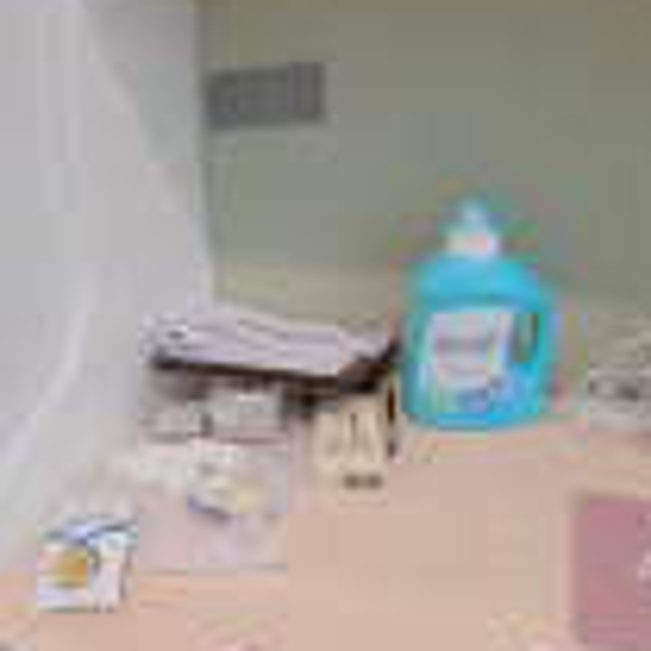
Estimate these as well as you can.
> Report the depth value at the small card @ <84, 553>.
Approximately 48.2 centimetres.
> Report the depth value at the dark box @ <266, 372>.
Approximately 65.0 centimetres.
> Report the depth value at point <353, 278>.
Approximately 78.4 centimetres.
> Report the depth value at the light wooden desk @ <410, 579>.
Approximately 45.7 centimetres.
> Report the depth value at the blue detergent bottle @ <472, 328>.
Approximately 60.9 centimetres.
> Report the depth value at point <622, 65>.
Approximately 53.8 centimetres.
